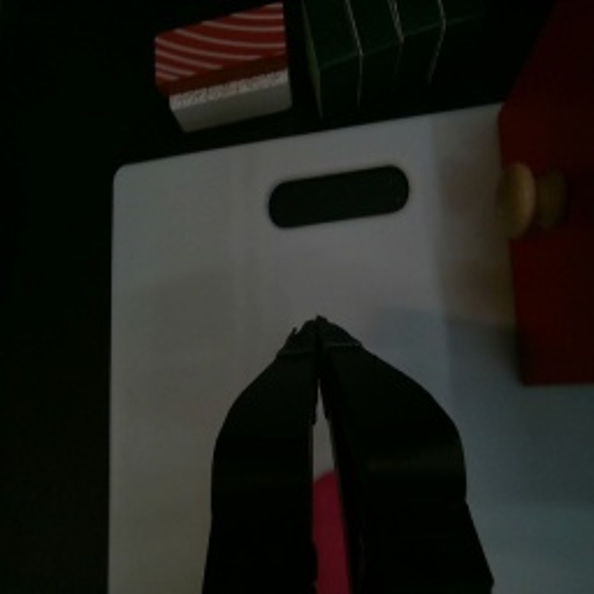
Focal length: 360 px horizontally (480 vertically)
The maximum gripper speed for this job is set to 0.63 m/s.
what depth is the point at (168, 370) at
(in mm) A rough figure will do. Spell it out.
two hundred six millimetres
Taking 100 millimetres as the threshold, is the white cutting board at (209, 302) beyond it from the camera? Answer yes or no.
yes
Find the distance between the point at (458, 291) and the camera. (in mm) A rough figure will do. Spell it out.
one hundred ninety-three millimetres
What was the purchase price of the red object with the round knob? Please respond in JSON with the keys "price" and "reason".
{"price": null, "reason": "The price cannot be determined from the photo."}
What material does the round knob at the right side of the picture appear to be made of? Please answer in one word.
Wood
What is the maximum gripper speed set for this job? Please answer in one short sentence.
The maximum gripper speed is 0.63 m/s.
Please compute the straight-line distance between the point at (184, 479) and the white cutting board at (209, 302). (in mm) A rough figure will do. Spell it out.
seventy-three millimetres
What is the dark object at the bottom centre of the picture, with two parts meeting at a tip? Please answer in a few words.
The gripper's closed fingers
